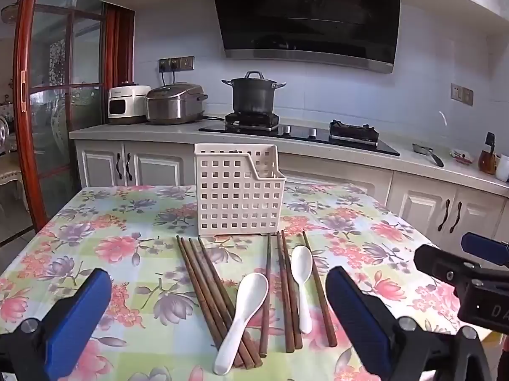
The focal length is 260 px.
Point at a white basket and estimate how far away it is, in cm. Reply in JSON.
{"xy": [239, 180], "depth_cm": 40.9}
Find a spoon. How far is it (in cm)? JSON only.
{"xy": [253, 288], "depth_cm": 30.8}
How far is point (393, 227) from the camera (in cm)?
48.1
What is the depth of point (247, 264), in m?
0.38
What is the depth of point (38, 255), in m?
0.36
